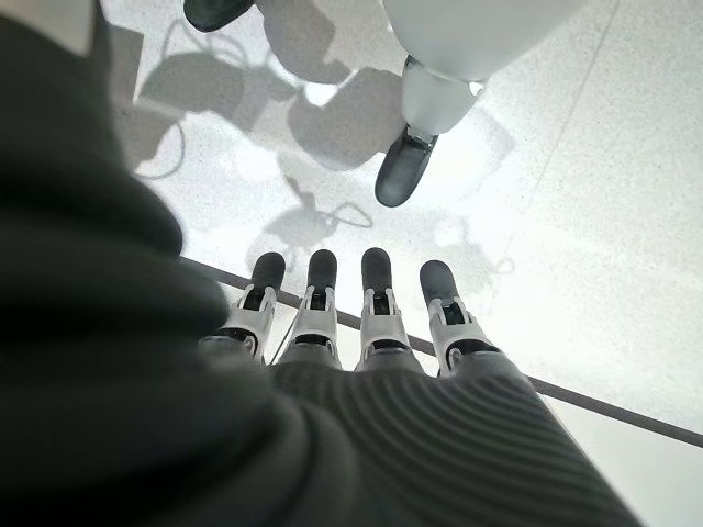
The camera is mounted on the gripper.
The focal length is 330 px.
the floor at (615, 220) depth value - 50 cm.
camera range to the spot at pixel (449, 232) - 54 cm.
farther-by the spot at pixel (623, 388) vs the spot at pixel (653, 118) - 10 cm.
camera-to-spot at pixel (673, 301) distance - 52 cm.
the spot at pixel (590, 227) / the floor at (615, 220) distance - 4 cm.
the spot at pixel (227, 268) depth (from camera) - 60 cm.
camera depth of the spot at pixel (590, 227) - 51 cm.
the spot at pixel (227, 268) distance from the spot at pixel (618, 412) - 70 cm.
